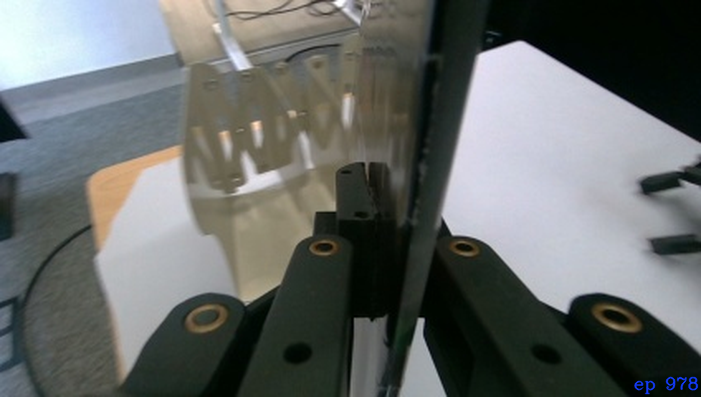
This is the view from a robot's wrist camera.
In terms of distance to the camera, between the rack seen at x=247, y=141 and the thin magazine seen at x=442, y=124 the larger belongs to the rack.
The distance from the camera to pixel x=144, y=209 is 406 millimeters.
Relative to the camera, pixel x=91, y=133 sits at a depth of 1413 millimeters.
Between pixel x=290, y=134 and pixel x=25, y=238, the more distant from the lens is pixel x=25, y=238.
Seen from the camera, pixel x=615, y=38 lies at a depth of 1128 millimeters.
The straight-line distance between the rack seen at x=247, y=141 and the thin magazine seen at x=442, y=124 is 347 millimeters.
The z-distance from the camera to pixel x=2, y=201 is 1186 millimeters.
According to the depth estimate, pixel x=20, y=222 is 1160 millimeters from the camera.
